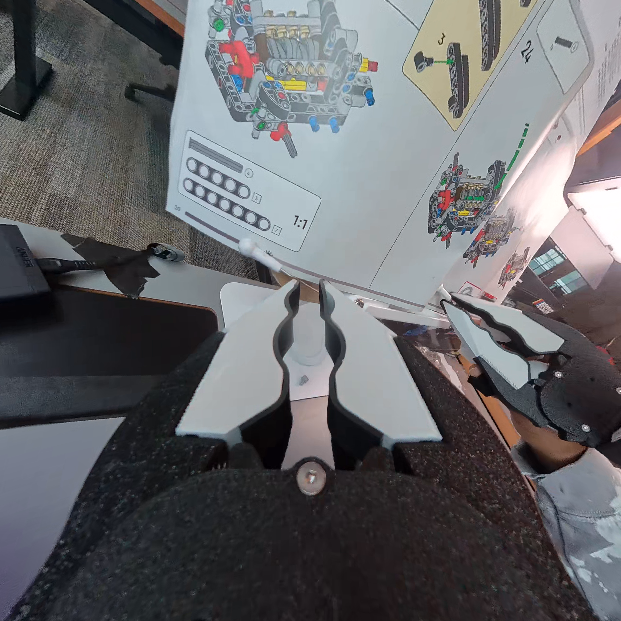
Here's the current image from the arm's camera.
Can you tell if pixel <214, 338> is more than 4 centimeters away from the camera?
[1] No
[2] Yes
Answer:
2
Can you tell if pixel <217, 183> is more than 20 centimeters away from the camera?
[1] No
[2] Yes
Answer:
1
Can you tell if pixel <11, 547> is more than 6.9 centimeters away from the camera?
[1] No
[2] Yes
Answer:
2
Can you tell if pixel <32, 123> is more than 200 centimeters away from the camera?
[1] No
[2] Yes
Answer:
1
